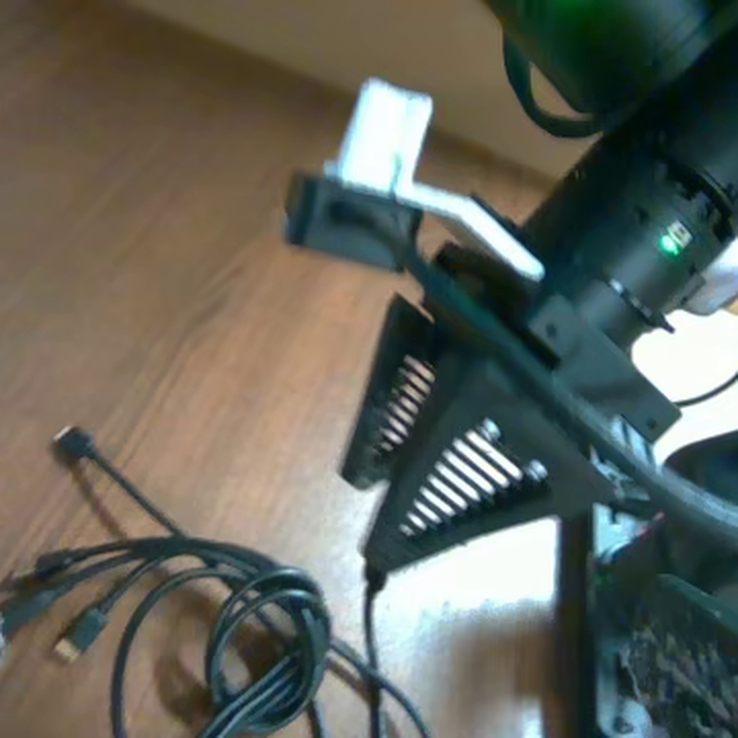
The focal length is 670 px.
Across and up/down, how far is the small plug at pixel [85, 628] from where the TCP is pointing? Left by 5.2 in; down by 8.5 in.
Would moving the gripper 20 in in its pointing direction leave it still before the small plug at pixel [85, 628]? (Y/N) N.
